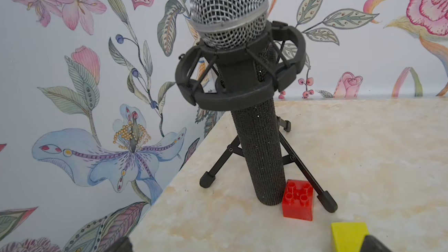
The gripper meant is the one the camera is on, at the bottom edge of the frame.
Between the yellow block and the tripod, my fingertips are closest to the yellow block.
Compared with the fingertips, the red brick sits off to the side by 6 cm right.
Along the tool axis, the red brick sits beyond the tool tip by 13 cm.
